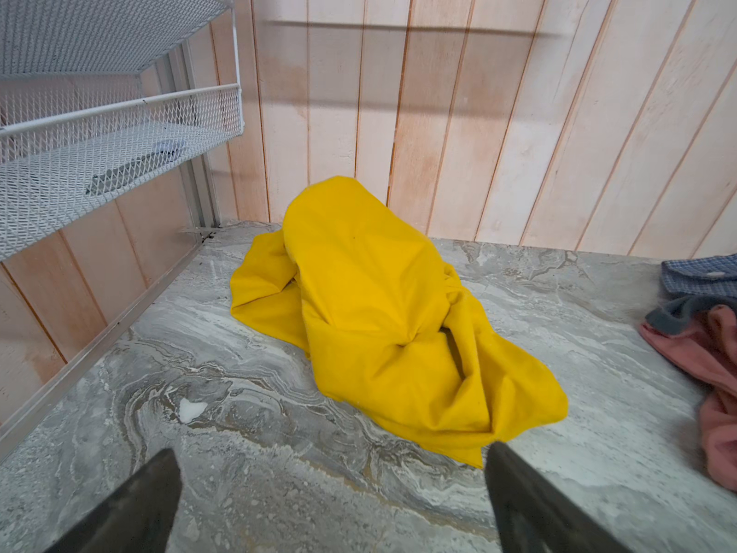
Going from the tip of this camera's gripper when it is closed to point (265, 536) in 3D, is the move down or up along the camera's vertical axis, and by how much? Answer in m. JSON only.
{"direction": "down", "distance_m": 0.084}

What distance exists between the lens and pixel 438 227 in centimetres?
46.9

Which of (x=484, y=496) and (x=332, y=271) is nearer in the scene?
(x=484, y=496)

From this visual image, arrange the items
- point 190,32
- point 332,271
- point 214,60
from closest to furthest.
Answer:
1. point 332,271
2. point 190,32
3. point 214,60

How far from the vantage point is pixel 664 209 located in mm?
444

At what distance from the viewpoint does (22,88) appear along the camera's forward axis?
21.6cm

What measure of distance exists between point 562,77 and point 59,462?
1.862 ft

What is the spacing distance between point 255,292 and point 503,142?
348mm

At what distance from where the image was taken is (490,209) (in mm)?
453

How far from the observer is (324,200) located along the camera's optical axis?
29.3 cm

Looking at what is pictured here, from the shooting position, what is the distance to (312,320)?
22.6cm

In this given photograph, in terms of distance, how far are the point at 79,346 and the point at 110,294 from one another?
5.8 centimetres

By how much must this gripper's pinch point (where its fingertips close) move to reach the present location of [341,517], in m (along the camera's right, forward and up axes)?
(-0.005, 0.085, -0.079)

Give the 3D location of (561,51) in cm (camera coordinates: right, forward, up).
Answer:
(20.7, 36.8, 22.9)

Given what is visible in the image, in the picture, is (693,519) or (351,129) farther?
(351,129)

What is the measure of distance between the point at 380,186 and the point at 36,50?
356mm

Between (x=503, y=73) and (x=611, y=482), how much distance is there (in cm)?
37.7

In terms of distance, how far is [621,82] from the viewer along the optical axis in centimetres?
38.0

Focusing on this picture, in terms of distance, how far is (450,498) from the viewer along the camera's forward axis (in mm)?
193

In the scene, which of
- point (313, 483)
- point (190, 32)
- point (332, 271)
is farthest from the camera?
point (190, 32)

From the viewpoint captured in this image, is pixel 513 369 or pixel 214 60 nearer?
pixel 513 369

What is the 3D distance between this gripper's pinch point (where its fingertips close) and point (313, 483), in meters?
0.122

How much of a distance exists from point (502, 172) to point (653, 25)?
0.177 metres

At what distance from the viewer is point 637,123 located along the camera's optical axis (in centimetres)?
40.0

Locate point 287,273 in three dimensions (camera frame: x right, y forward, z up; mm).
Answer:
(-84, 305, 3)

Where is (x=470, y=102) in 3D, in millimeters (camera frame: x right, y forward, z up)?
(119, 393, 196)

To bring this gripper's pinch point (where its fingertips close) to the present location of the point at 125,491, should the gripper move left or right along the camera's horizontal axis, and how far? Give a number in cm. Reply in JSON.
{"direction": "left", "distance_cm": 4.7}
